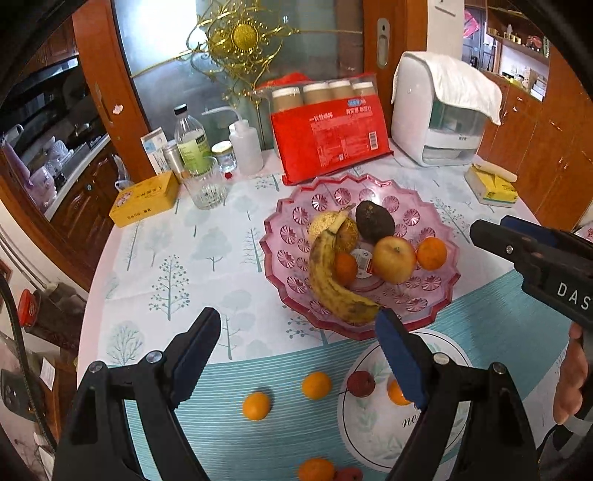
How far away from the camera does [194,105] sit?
0.46m

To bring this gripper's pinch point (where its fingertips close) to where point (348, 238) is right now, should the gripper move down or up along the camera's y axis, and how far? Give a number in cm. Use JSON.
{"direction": "up", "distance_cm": 5.3}

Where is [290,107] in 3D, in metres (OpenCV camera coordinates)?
(-0.009, -0.269, 0.369)

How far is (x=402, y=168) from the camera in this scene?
48.7 cm

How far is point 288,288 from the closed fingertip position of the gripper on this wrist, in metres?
0.13

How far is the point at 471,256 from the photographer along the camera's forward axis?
32.6cm

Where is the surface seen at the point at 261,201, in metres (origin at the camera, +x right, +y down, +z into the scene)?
(-0.067, -0.099, 0.447)

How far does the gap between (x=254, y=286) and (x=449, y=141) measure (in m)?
0.54

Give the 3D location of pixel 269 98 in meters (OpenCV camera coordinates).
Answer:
(-0.048, -0.290, 0.364)

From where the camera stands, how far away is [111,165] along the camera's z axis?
119.5cm

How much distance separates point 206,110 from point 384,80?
1.589ft

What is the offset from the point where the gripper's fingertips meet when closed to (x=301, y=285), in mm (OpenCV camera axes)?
(8, 9, 154)

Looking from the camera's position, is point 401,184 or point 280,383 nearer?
point 280,383

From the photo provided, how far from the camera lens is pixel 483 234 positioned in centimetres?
11.5

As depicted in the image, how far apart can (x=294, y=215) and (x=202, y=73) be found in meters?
0.45

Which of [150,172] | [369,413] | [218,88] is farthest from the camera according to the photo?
[150,172]

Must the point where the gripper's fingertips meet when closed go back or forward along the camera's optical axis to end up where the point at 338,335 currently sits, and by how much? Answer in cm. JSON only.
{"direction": "forward", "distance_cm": 14.9}

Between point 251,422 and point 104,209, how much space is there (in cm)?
159.7

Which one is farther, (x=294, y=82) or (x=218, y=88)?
(x=218, y=88)

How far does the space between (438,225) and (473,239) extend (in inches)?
7.81

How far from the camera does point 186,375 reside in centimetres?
7.1

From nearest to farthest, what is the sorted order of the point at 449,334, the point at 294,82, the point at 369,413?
the point at 369,413
the point at 449,334
the point at 294,82

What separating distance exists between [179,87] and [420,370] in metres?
0.66

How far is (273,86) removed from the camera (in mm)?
351

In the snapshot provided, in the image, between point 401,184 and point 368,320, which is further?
point 401,184

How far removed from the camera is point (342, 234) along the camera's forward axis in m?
0.31

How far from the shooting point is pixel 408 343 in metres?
0.08
